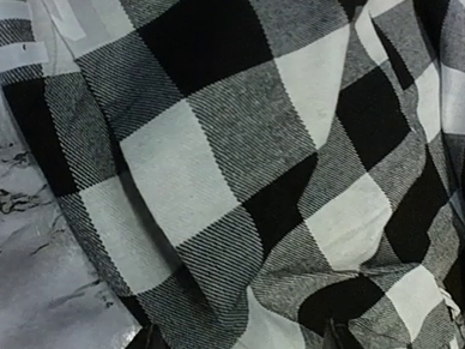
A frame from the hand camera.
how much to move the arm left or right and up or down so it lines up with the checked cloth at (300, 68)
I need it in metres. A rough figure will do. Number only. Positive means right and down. (+0.02, -0.05)
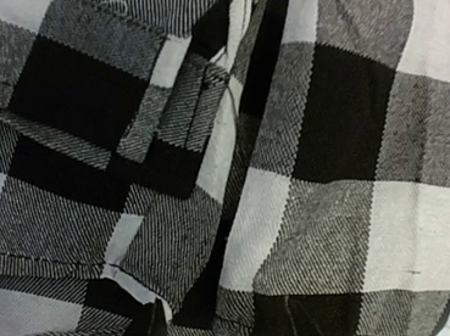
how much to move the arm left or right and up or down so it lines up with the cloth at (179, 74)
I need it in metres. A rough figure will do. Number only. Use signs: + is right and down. (-0.01, -0.04)
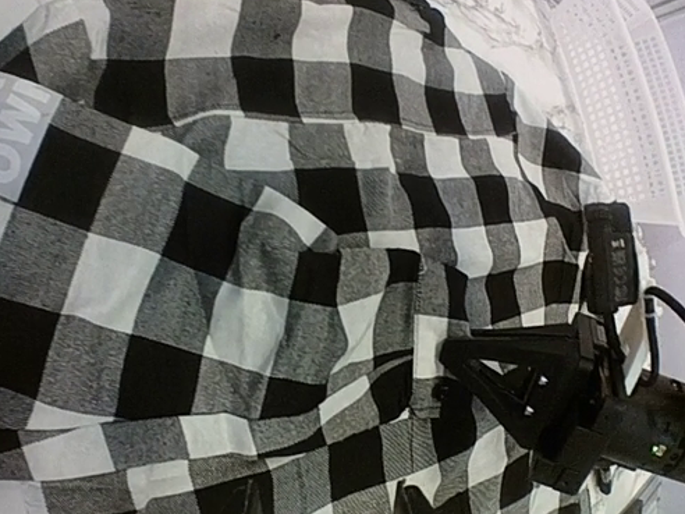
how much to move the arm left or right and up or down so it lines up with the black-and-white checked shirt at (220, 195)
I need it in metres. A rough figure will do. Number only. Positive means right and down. (-0.05, -0.02)
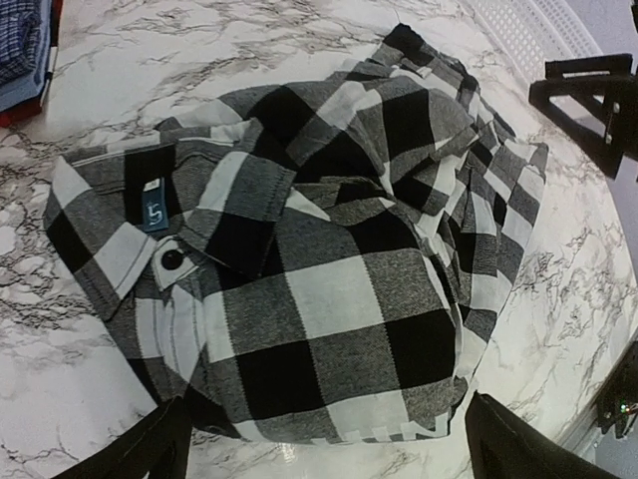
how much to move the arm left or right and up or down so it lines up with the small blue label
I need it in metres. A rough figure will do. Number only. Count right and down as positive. (-0.11, -0.03)
